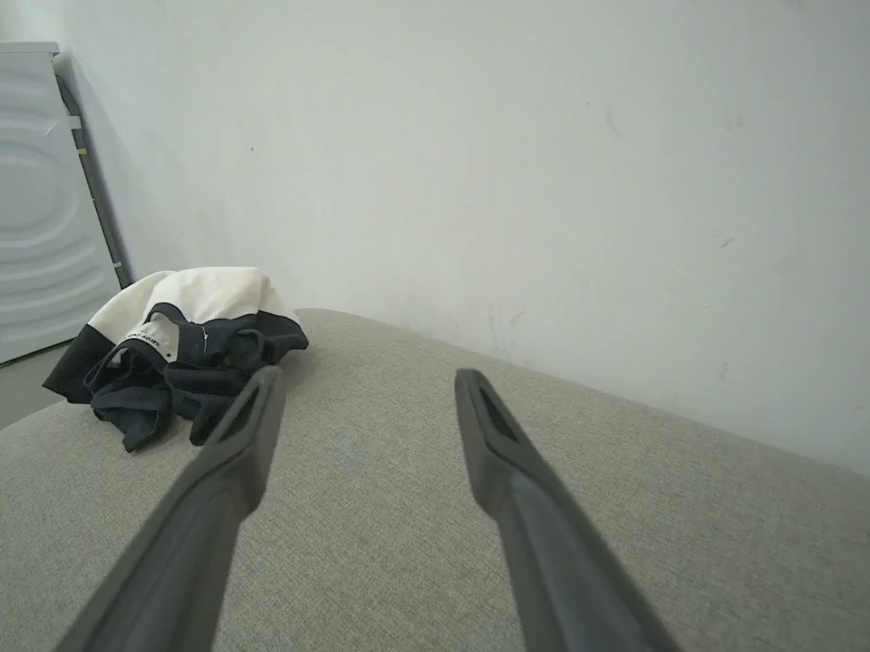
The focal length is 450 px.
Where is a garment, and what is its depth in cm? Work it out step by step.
Position in the image: (195, 309)
Edge pixels: (103, 420), (262, 272)
Apparent span = √((262 − 103)² + (420 − 272)²) = 217 px
True span ≈ 19.6 cm
Depth = focal length × true span / apparent span = 450 × 19.6 / 217 = 40.6 cm
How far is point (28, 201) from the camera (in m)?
1.31
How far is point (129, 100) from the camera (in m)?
1.13
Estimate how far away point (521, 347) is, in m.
0.59
